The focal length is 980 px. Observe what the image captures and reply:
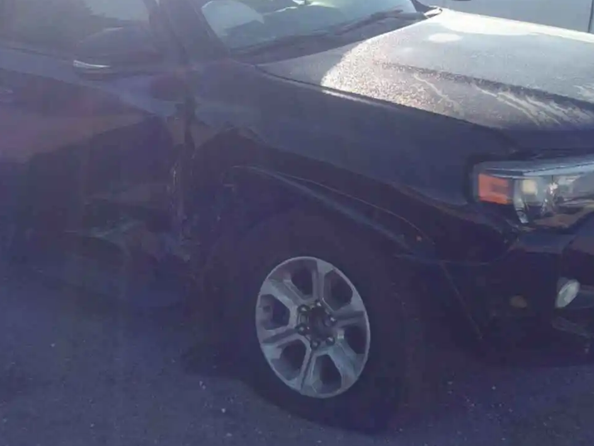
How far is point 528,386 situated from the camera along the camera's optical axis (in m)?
4.16

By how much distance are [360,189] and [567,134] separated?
71cm

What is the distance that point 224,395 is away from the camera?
407cm

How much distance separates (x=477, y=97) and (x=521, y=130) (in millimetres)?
271

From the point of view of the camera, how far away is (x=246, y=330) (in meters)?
3.81

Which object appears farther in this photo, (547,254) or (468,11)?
(468,11)

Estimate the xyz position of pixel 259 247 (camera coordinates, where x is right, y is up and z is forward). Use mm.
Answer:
(-140, -92, 3663)

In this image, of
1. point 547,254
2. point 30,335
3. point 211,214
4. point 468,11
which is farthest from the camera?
point 468,11

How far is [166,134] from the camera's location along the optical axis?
381 centimetres

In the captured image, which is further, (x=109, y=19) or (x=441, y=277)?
(x=109, y=19)

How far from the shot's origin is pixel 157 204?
154 inches

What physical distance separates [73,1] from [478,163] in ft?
6.43

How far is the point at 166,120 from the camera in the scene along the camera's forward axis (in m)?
3.80

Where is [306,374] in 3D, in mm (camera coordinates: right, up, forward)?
(34, -574, 3743)

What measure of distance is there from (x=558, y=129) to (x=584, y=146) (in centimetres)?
10

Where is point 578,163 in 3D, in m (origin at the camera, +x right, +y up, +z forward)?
(0.92, 0.20, 3.26)

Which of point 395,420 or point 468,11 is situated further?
point 468,11

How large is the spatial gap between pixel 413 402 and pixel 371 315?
359 mm

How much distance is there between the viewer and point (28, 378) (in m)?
4.22

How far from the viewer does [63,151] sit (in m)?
4.12

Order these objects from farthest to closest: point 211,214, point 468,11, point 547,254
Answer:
point 468,11, point 211,214, point 547,254

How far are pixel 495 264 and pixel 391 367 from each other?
1.84ft

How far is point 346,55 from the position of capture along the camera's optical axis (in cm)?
392
